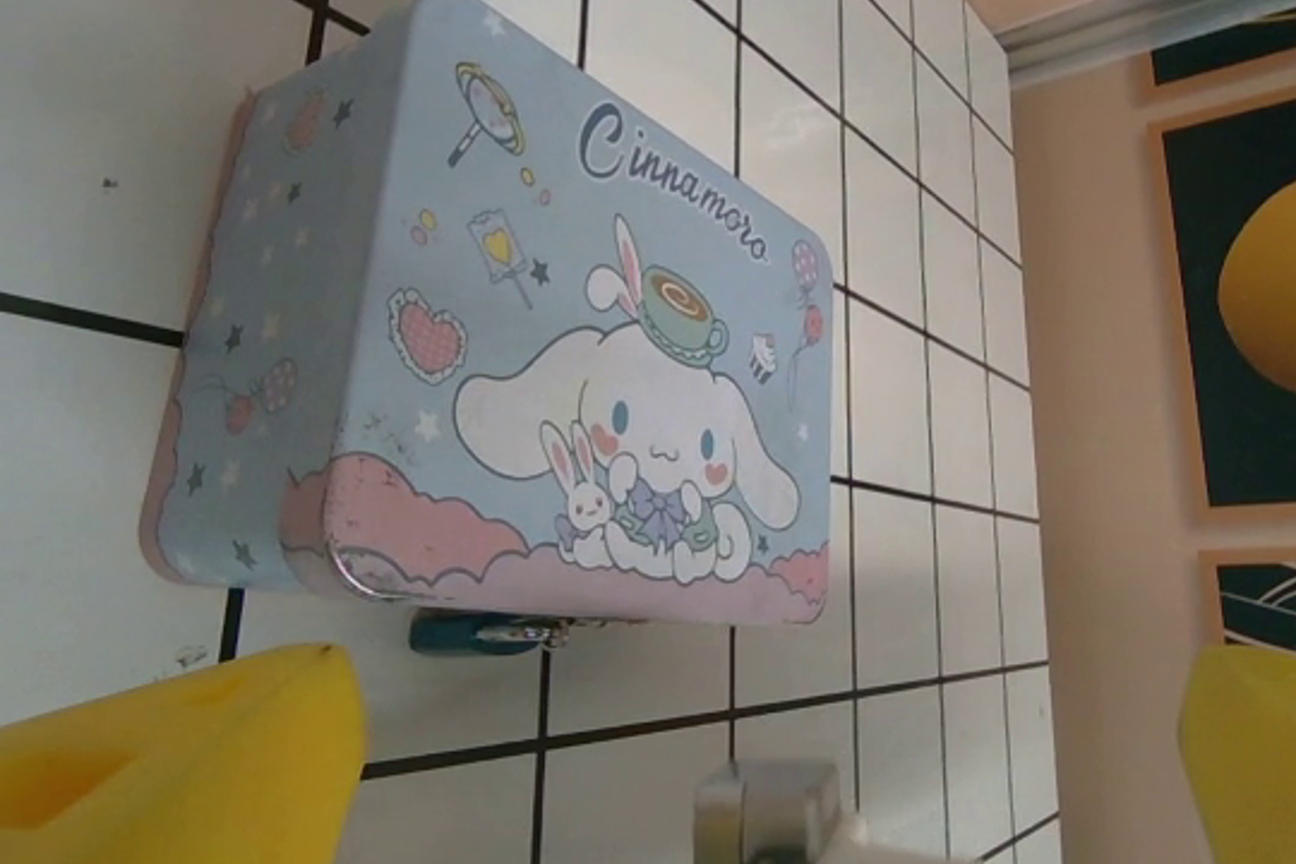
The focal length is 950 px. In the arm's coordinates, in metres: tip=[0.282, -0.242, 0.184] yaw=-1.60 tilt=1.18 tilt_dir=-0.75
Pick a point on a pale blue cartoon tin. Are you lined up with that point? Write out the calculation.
Pale blue cartoon tin: at (524, 315)
Where the gripper would land if it went straight down: (14, 664)
Gap right in the picture ~ 0.052 m
Gap up in the picture ~ 0.073 m
Picture right, in the arm's axes = (cos(yaw), sin(yaw)) = (cos(-1.60), sin(-1.60)) = (-0.029, -1.000)
Picture up, in the arm's axes = (-sin(yaw), cos(yaw)) = (1.000, -0.029)
Move = gap right * picture right + gap up * picture up = 0.052 * (-0.029, -1.000) + 0.073 * (1.000, -0.029) = (0.071, -0.054) m
Goal = tip + move = (0.282, -0.242) + (0.071, -0.054) = (0.353, -0.296) m
Length of the move = sqrt(0.071**2 + (-0.054)**2) = 0.089 m
Lined up (within 0.02 m)? 0.089 >= 0.02, so no
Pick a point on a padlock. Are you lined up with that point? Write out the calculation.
Padlock: at (490, 632)
Where the gripper would land if it went straight down: (14, 664)
Gap right in the picture ~ 0.091 m
Gap up in the picture ~ 0.007 m
Picture right, in the arm's axes = (cos(yaw), sin(yaw)) = (cos(-1.60), sin(-1.60)) = (-0.029, -1.000)
Picture up, in the arm's axes = (-sin(yaw), cos(yaw)) = (1.000, -0.029)
Move = gap right * picture right + gap up * picture up = 0.091 * (-0.029, -1.000) + 0.007 * (1.000, -0.029) = (0.004, -0.091) m
Goal = tip + move = (0.282, -0.242) + (0.004, -0.091) = (0.286, -0.333) m
Length of the move = sqrt(0.004**2 + (-0.091)**2) = 0.091 m
Lined up (within 0.02 m)? 0.091 >= 0.02, so no
